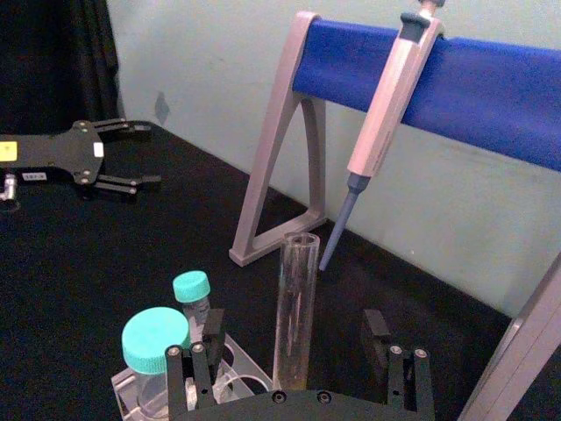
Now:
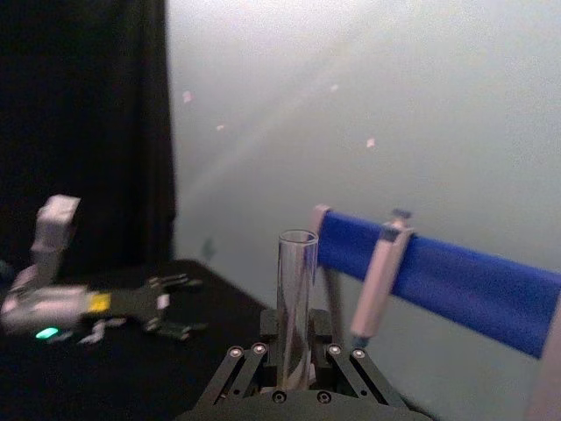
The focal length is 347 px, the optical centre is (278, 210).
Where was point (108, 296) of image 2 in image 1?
[13, 143]
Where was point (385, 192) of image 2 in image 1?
[388, 0]
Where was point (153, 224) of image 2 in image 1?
[90, 80]
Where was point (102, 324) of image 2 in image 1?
[12, 179]
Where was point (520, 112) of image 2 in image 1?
out of view
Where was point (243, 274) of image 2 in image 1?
[204, 133]
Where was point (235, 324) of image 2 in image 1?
[199, 187]
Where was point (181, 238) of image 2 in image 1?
[127, 97]
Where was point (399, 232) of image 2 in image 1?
[425, 26]
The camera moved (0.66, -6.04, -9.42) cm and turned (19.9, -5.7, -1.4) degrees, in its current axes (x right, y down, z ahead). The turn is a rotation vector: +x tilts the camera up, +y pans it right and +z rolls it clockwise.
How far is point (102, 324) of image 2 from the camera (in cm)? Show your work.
In image 1: (12, 179)
Lens distortion: small
Without the rotation = (12, 179) rotated by (-19.9, 5.7, 1.4) degrees = (57, 294)
Disparity in x = 57 − 102 = -45 px
Pixels from centre = 57 − 278 = -221 px
Depth = (focal length × move right − pixels from centre × move ahead) ÷ disparity = (347 × 0.66 − (-221) × (-9.42)) ÷ (-45) = (229.02 − 2081.82) ÷ (-45) = -1852.8 ÷ (-45) = 41.2 cm
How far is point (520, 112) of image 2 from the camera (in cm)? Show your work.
In image 1: out of view, so can't triangulate
Estimated depth ≈ 36.9 cm
